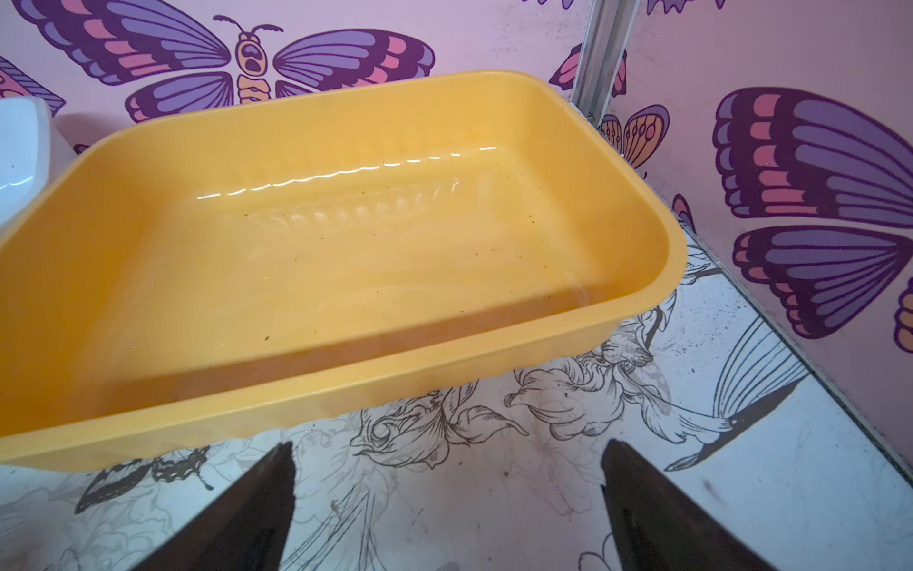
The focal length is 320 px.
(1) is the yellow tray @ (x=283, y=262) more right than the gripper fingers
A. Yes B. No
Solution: B
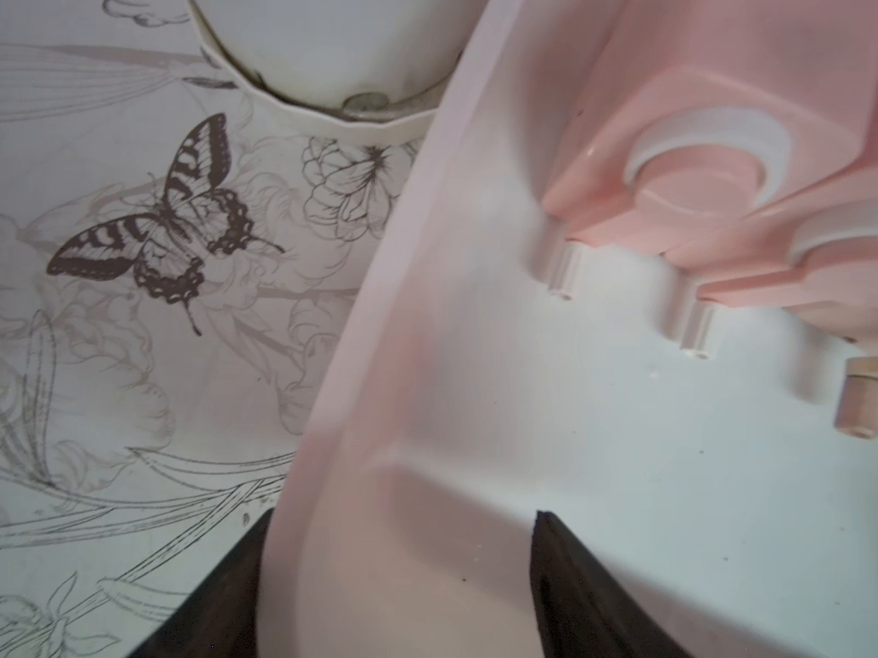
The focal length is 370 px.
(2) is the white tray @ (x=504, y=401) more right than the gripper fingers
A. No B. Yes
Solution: B
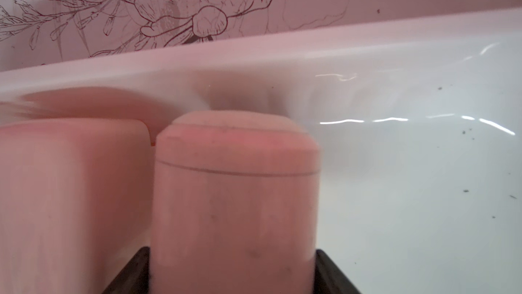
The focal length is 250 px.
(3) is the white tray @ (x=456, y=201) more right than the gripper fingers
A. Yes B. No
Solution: A
